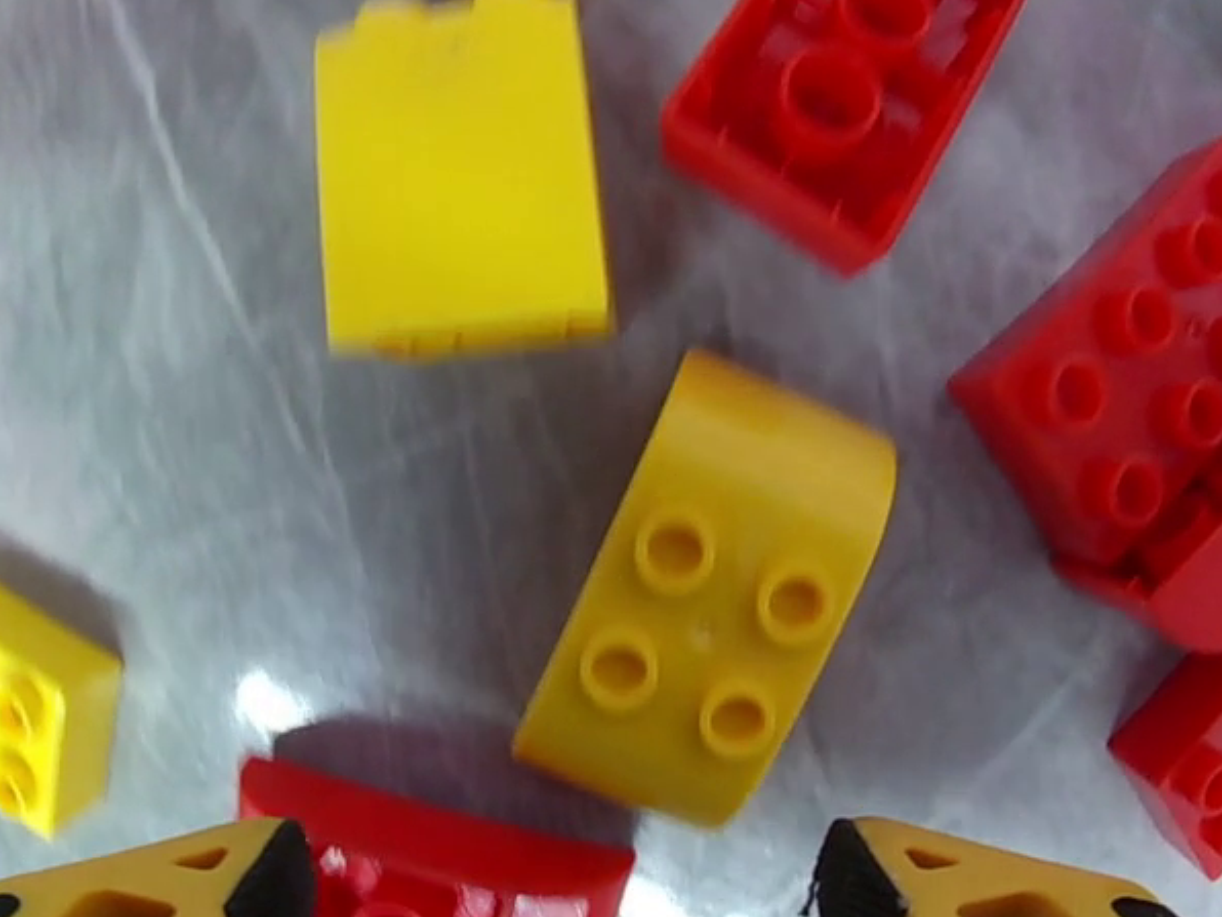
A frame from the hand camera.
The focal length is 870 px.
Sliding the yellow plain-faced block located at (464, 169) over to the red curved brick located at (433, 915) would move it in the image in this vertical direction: down.
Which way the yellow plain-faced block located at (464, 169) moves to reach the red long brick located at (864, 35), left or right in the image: right.
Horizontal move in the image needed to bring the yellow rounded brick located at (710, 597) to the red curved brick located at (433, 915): left.
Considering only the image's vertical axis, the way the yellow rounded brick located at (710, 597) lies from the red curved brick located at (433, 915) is up.
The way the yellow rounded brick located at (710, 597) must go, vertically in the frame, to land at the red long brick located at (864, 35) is up.
